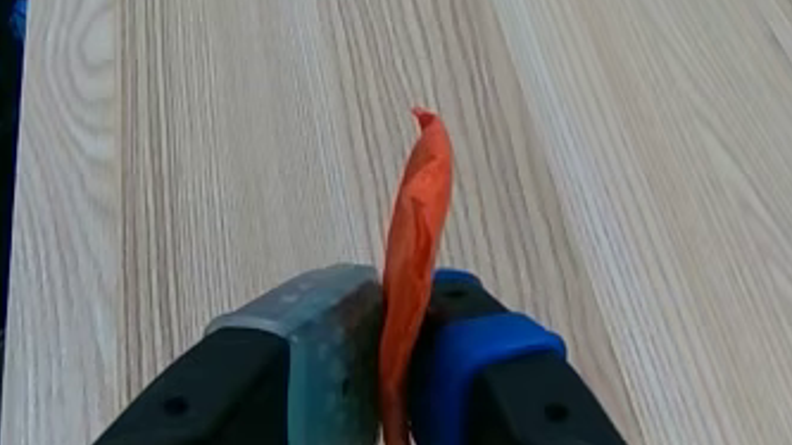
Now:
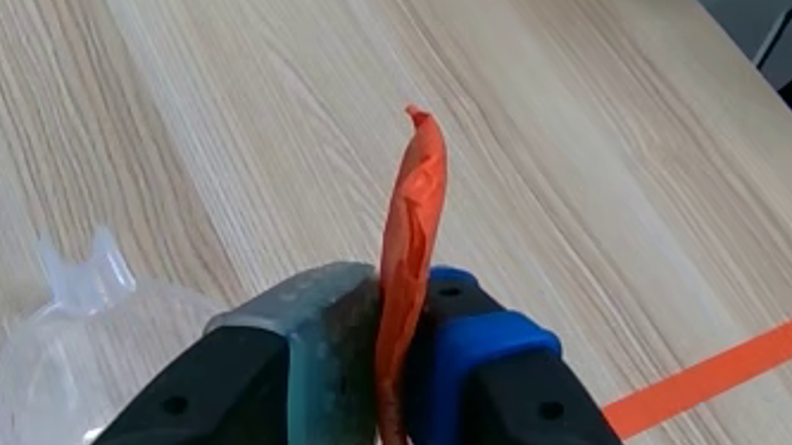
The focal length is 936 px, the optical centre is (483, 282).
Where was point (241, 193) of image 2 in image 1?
[654, 312]
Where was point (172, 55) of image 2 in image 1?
[577, 111]
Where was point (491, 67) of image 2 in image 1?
out of view
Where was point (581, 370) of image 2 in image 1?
out of view
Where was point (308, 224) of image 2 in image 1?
[744, 376]
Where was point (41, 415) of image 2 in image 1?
out of view
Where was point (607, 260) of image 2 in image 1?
out of view
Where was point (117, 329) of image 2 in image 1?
out of view
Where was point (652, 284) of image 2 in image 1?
out of view
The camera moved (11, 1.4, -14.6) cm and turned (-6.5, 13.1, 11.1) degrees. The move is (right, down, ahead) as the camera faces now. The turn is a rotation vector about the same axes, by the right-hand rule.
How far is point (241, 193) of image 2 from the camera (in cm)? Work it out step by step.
Same point in image 1: (654, 312)
Lens distortion: small
Corrected for the turn = (654, 312) rotated by (6.5, -13.1, -11.1) degrees = (432, 194)
Parallax in x = 432 - 241 = 191 px
Pixels from centre = 432 - 483 = -51 px
Depth = (focal length * move right - pixels from centre * move ahead) / parallax = (936 * 11 - (-51) * (-14.6)) / 191 = (10296 - 744.6) / 191 = 9551.4 / 191 = 50.0 cm
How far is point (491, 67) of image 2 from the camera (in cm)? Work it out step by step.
Same point in image 1: out of view, so can't triangulate
Estimated depth: about 58.8 cm
